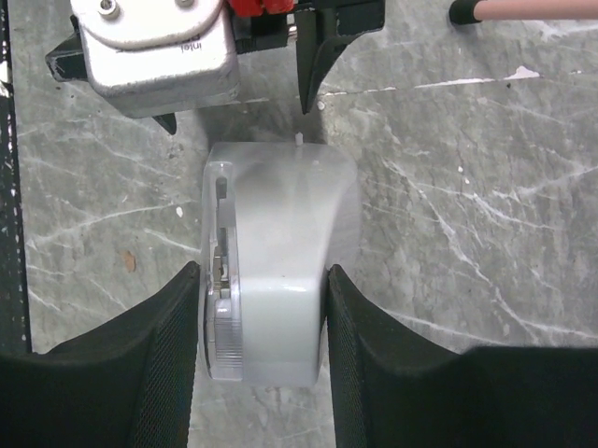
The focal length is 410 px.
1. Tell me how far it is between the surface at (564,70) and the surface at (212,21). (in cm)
Approx. 32.9 centimeters.
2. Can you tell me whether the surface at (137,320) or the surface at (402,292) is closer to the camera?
The surface at (137,320).
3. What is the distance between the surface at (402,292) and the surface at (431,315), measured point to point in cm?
Approx. 2.9 centimeters.
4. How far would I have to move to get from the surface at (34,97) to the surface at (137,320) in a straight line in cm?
Approx. 32.4 centimeters.
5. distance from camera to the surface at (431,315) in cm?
Approx. 32.6 centimeters.
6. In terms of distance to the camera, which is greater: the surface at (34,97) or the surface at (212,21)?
The surface at (34,97).
